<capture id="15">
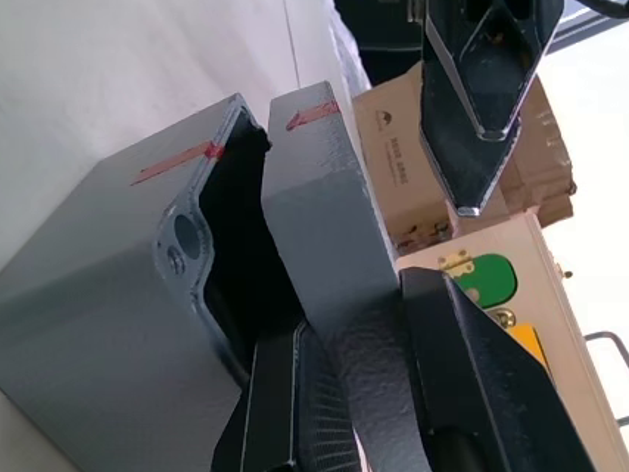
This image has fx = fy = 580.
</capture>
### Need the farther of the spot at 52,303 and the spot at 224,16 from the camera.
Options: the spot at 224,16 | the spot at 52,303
the spot at 224,16

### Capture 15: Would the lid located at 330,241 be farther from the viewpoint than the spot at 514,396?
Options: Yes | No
Yes

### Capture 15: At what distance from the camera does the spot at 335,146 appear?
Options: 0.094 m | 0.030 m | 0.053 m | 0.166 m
0.094 m

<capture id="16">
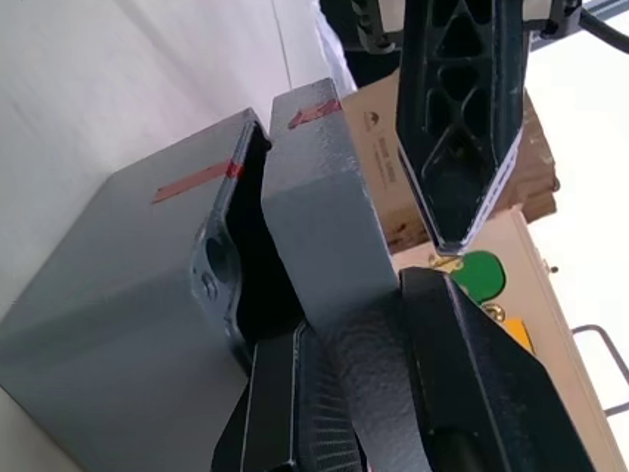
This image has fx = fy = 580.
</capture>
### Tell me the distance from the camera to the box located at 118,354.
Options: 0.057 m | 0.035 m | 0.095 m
0.095 m

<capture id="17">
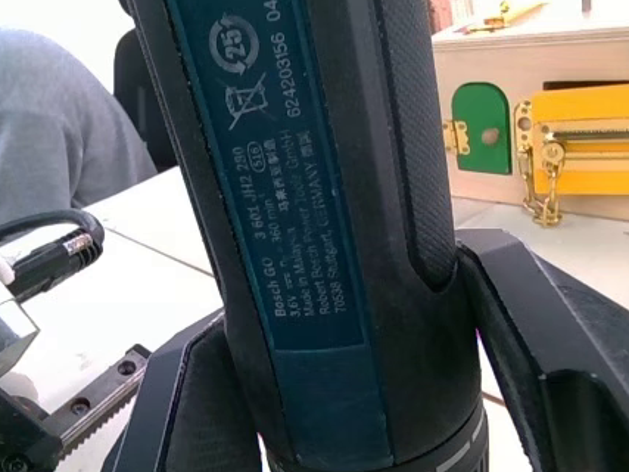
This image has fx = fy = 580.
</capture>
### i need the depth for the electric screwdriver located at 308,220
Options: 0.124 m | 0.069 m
0.069 m

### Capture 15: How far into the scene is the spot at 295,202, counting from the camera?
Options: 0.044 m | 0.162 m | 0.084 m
0.084 m

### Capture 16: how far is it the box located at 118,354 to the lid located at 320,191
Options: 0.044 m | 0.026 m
0.044 m

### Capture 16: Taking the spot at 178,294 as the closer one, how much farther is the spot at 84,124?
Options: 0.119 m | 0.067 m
0.067 m

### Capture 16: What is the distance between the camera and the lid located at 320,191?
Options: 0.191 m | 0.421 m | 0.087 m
0.087 m

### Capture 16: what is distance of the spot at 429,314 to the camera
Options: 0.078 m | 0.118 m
0.078 m

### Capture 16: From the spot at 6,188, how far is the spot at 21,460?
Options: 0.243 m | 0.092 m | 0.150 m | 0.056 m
0.056 m

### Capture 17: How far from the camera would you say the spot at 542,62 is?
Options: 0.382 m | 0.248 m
0.382 m

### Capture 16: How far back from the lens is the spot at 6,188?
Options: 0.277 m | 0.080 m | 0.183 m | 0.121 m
0.121 m

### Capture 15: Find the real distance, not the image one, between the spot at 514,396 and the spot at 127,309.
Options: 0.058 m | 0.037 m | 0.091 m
0.058 m

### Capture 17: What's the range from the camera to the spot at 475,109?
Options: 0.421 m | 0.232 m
0.421 m

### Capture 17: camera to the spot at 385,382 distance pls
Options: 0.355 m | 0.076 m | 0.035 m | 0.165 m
0.076 m

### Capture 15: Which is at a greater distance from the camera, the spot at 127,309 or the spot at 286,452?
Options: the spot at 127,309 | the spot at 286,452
the spot at 127,309

